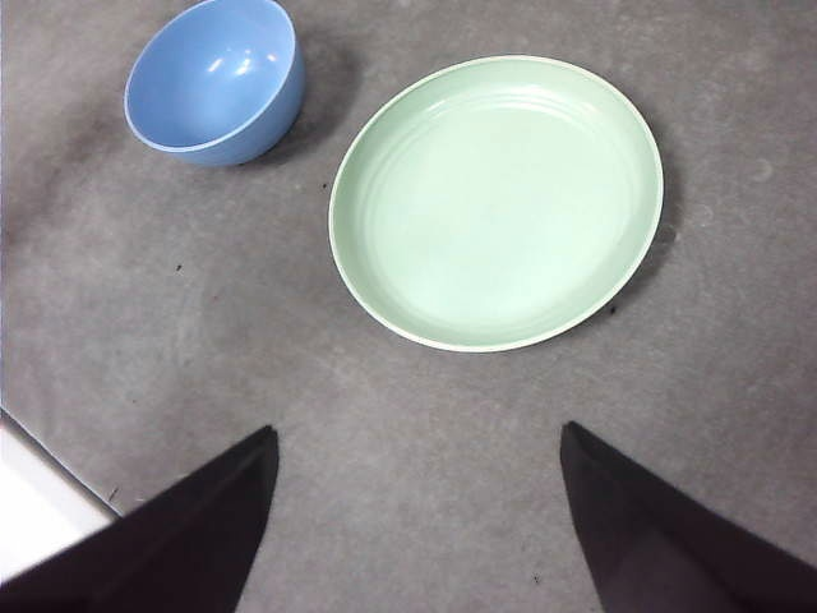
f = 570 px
What's the along-axis gap between the gripper tips and the bowl @ x=215, y=79? Answer in cm. Answer in JSON.
Answer: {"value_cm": 39.1}
Operator here: in the gripper camera, should I jog up or down to aim at the white strip @ x=32, y=512? Answer in JSON.
Answer: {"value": "down"}
gripper has to go left to reach the white strip @ x=32, y=512? Answer in JSON.
Answer: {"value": true}
Along the gripper's pointing direction, would the plate @ x=497, y=203 lie beyond a 13 centimeters advance? Answer in JSON.
Answer: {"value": true}
how to center the jaws on the bowl @ x=215, y=79? left or right, up or down, how much
Answer in cm. Answer in JSON. Count left and up as positive.
Answer: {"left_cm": 16.2, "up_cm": 7.2}
Q: lateral offset of the plate @ x=497, y=203 from the end effector's fingertips. Answer in cm. Answer in JSON. Positive means left.
Answer: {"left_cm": -4.9}
